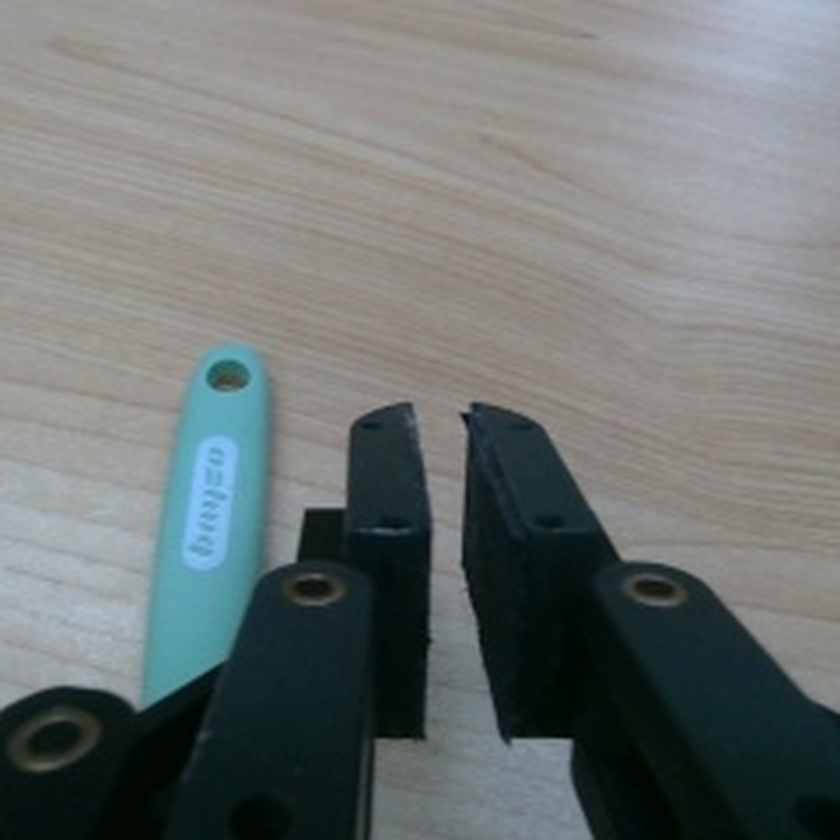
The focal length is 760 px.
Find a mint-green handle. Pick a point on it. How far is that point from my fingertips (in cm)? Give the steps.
Where the fingertips would meet: at (436, 463), depth ≈ 11.2 cm
Mint-green handle: at (204, 509), depth ≈ 12.6 cm
Ahead = object depth − fingertip depth = 12.6 − 11.2 = 1.4 cm
Right of the fingertips ≈ -3.7 cm
Down from the fingertips ≈ 0.8 cm
Total distance = √(ahead² + right² + down²) = √(1.4² + (-3.7)² + 0.8²) = 4.0 cm
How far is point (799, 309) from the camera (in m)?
0.173
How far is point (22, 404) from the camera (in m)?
0.143
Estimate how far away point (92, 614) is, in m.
0.124
